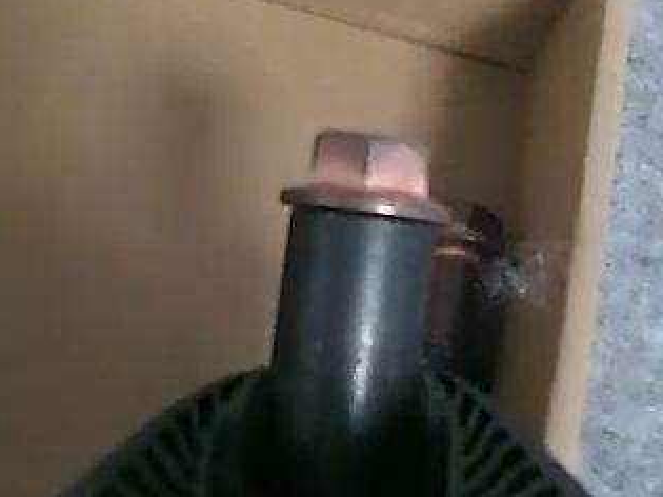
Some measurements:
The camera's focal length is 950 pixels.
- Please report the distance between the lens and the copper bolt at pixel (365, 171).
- ~11.2 centimetres
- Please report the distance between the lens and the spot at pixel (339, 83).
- ~20.7 centimetres
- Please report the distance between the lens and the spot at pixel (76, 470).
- ~17.2 centimetres
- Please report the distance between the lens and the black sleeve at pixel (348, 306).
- ~11.2 centimetres
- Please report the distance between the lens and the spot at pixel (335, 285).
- ~11.2 centimetres
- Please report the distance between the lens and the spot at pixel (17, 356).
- ~17.9 centimetres
